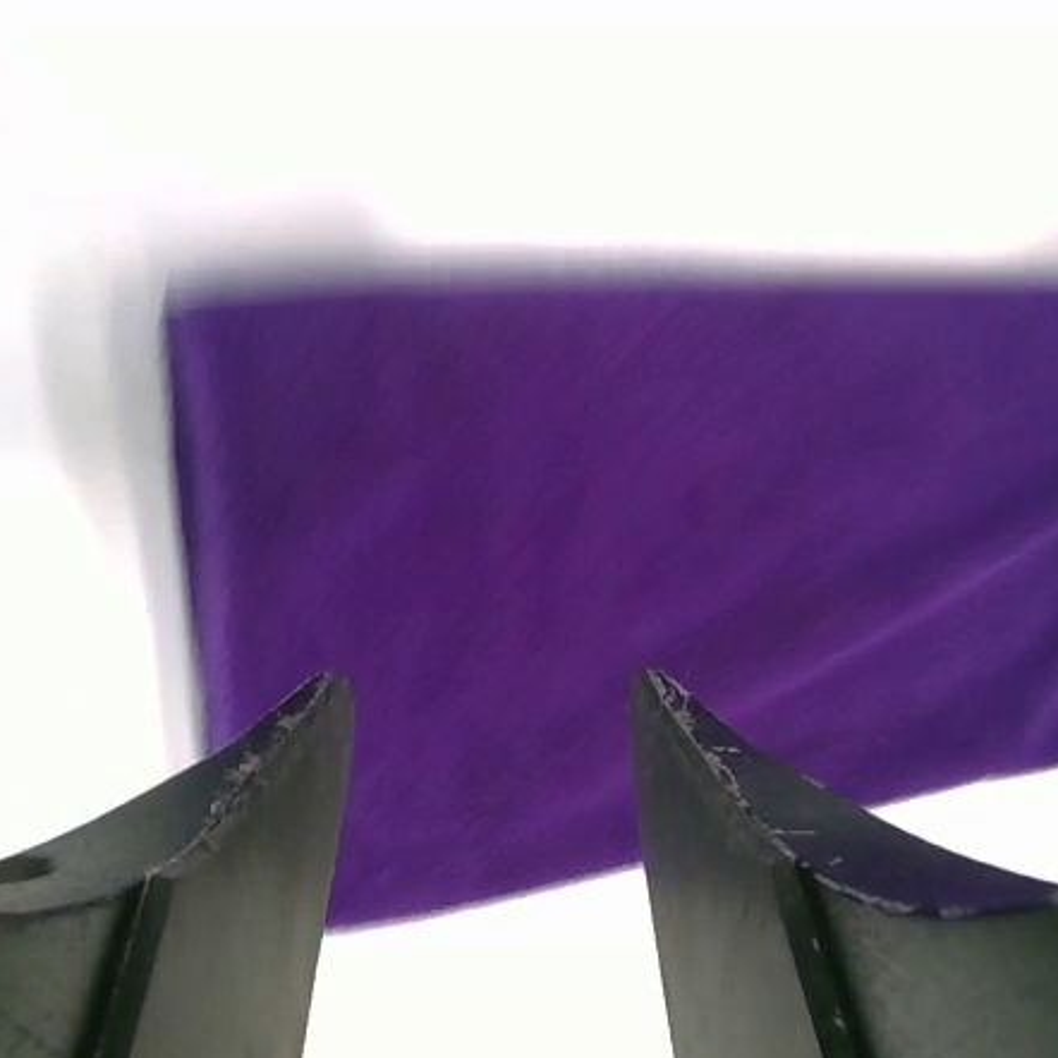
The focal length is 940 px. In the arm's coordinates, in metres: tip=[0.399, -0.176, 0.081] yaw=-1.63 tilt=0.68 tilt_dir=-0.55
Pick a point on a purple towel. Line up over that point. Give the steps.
Purple towel: pixel (874, 513)
Where the gripper would land: (369, 585)
Gap right in the image ≈ 0.136 m
Gap up in the image ≈ 0.004 m
Image right, in the arm's axes = (cos(yaw), sin(yaw)) = (cos(-1.63), sin(-1.63)) = (-0.059, -0.998)
Image up, in the arm's axes = (-sin(yaw), cos(yaw)) = (0.998, -0.059)
Move = gap right · image right + gap up · image up = 0.136 · (-0.059, -0.998) + 0.004 · (0.998, -0.059) = (-0.004, -0.136) m
Target = tip + move = (0.399, -0.176) + (-0.004, -0.136) = (0.395, -0.312) m
Length of the move = √((-0.004)² + (-0.136)²) = 0.136 m
Already lined up (within 0.02 m)? 0.136 ≥ 0.02, so no
